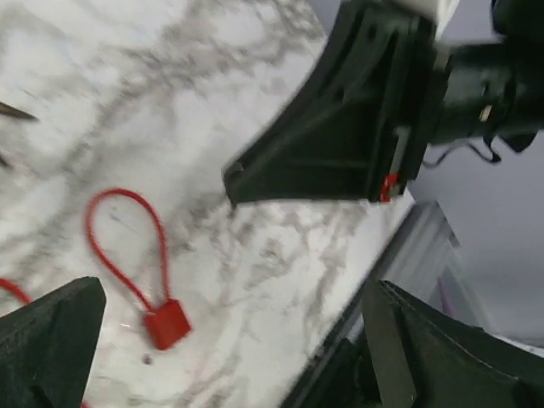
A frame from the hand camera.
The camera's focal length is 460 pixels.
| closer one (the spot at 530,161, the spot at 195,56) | the spot at 195,56 |
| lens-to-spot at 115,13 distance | 41.6 centimeters |
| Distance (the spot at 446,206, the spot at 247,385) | 43.7 centimeters |
